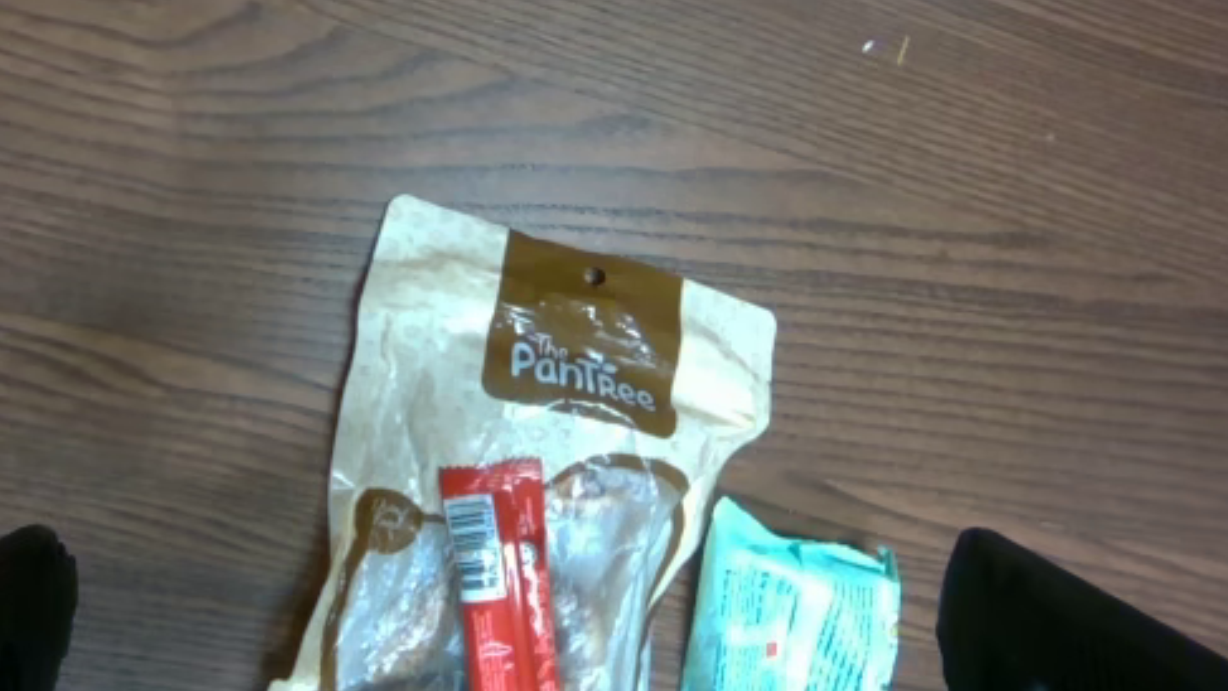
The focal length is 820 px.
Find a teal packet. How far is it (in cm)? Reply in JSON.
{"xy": [793, 634], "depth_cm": 28.8}
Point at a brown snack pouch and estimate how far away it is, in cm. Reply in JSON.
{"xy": [548, 354], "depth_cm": 27.3}
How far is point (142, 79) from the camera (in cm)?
27.0
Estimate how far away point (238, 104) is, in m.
0.276
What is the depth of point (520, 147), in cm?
29.8
